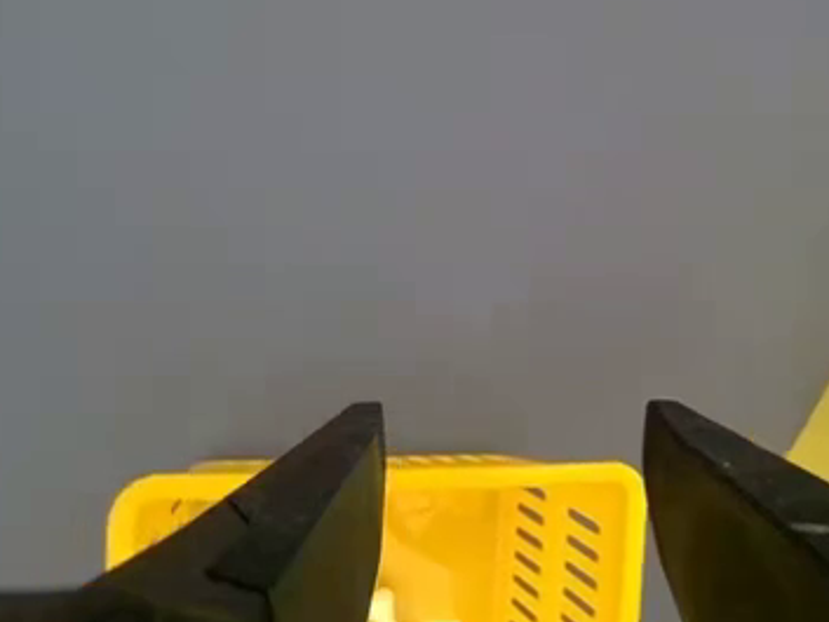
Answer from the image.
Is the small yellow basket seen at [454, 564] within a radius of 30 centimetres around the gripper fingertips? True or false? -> true
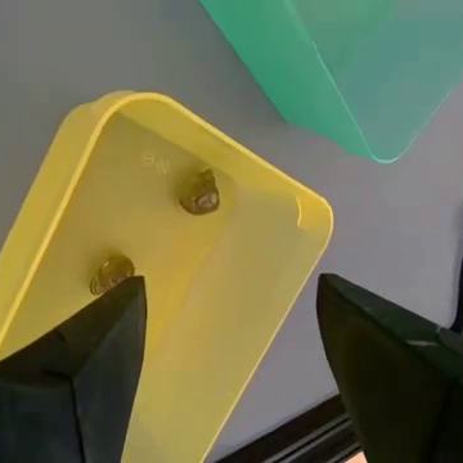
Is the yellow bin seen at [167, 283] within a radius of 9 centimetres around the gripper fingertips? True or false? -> false
